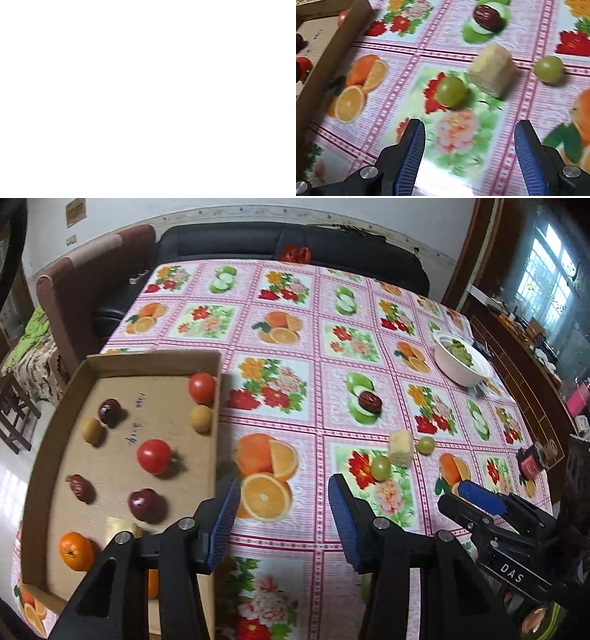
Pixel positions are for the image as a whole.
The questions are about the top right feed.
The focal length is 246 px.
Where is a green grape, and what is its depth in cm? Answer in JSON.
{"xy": [451, 91], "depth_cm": 19.5}
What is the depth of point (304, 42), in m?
0.344
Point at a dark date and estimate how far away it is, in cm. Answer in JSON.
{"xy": [488, 18], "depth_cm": 23.8}
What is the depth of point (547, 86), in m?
0.190
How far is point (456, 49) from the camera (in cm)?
24.4
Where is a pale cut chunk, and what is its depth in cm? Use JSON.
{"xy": [493, 75], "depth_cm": 18.3}
